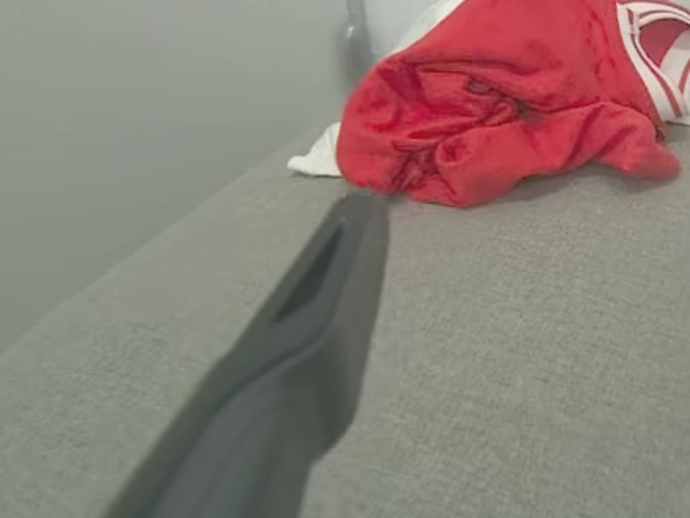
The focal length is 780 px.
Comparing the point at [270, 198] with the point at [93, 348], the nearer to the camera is the point at [93, 348].
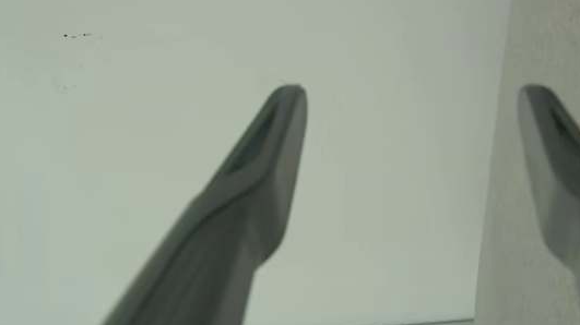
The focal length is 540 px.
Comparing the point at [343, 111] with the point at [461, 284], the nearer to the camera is the point at [343, 111].
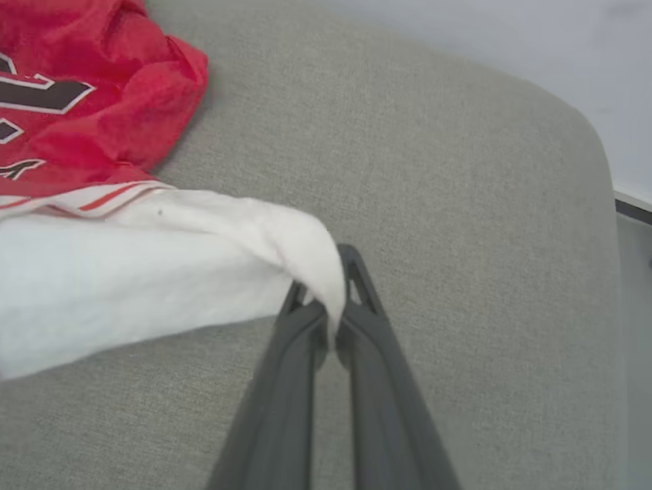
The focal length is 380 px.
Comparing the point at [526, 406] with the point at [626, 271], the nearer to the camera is the point at [526, 406].
